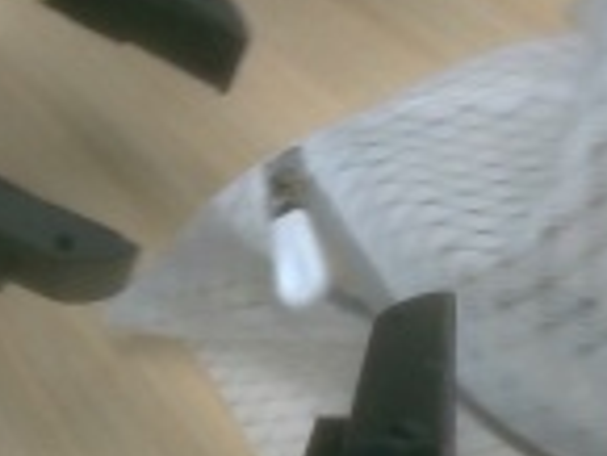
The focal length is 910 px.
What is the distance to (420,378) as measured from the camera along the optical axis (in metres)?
0.083

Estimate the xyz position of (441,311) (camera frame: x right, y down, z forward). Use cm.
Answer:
(1.5, 0.9, 9.7)

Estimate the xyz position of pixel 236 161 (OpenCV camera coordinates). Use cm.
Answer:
(-1.7, -1.8, 25.9)

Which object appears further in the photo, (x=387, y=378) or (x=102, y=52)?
(x=102, y=52)

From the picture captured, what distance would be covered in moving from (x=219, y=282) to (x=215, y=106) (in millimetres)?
70

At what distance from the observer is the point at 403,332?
0.307ft

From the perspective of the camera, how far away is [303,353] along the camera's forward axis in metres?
0.223

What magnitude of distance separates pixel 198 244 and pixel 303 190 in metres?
0.043

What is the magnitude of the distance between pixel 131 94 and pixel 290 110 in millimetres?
53

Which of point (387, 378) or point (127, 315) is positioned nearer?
point (387, 378)

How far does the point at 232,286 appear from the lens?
0.219 m

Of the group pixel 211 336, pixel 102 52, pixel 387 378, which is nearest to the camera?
pixel 387 378

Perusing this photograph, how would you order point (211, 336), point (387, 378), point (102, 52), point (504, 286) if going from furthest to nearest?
point (102, 52), point (211, 336), point (504, 286), point (387, 378)

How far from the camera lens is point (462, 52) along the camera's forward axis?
0.247 m

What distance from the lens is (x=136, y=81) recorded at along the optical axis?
0.942 feet

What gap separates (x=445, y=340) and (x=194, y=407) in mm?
146

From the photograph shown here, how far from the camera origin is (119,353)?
0.798 ft

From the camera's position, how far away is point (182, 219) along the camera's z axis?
10.06 inches

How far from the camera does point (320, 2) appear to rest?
0.276 metres

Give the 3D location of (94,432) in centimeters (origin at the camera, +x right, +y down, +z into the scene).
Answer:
(-5.1, 5.2, 23.5)

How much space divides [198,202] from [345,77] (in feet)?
0.174

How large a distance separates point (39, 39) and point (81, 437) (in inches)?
5.42

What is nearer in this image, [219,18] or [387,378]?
[387,378]
